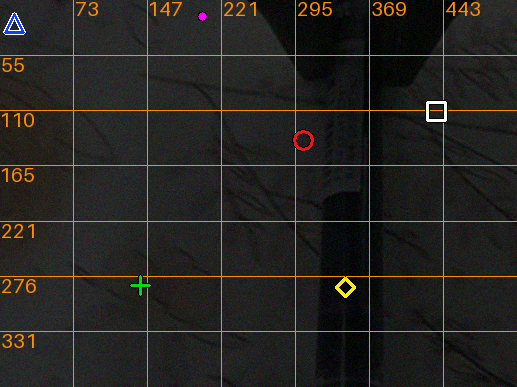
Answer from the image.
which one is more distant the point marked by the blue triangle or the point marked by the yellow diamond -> the point marked by the blue triangle
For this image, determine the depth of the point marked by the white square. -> about 0.147 m
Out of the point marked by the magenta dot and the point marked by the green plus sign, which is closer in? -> the point marked by the green plus sign
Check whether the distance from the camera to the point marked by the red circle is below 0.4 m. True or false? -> true
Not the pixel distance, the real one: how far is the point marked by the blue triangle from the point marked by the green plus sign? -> about 0.059 m
